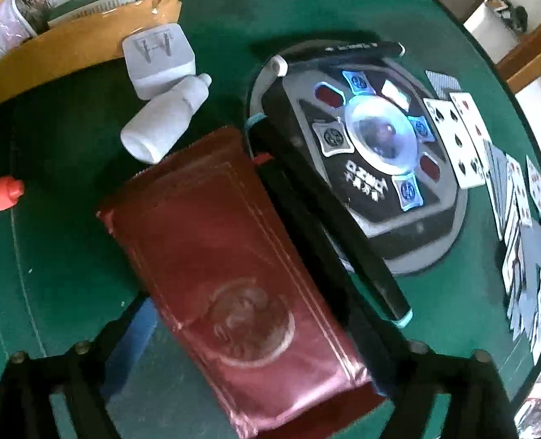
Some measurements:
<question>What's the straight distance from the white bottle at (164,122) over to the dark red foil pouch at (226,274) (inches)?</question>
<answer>Looks like 3.0 in.</answer>
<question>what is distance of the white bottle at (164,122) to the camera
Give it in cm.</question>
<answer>That's 10.9 cm.</answer>
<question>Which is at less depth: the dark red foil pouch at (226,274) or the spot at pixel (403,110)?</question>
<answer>The dark red foil pouch at (226,274) is closer.</answer>
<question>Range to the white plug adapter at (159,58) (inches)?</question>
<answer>Its depth is about 4.6 in.</answer>
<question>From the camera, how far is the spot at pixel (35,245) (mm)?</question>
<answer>Its depth is about 106 mm.</answer>
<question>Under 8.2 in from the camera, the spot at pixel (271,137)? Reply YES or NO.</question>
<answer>YES</answer>
